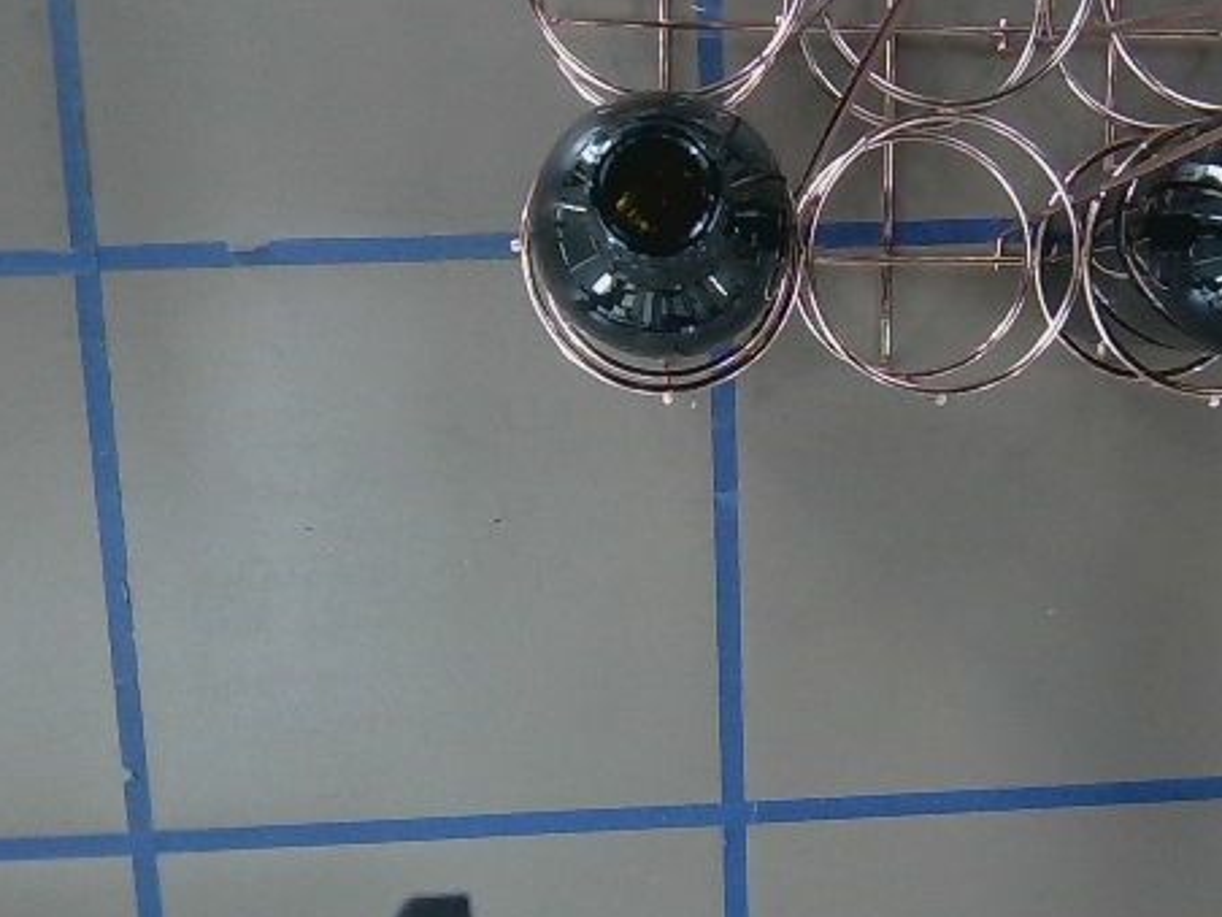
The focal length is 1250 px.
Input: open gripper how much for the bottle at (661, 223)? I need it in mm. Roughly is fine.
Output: 73 mm
